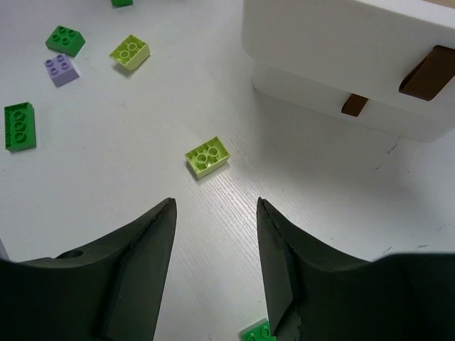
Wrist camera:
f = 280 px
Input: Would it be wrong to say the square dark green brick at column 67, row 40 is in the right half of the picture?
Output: Yes.
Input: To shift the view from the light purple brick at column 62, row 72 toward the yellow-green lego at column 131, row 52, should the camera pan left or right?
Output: Right.
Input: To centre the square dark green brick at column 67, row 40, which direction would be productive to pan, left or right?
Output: Left.
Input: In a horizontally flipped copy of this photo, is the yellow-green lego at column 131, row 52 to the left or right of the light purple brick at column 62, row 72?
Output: Left.
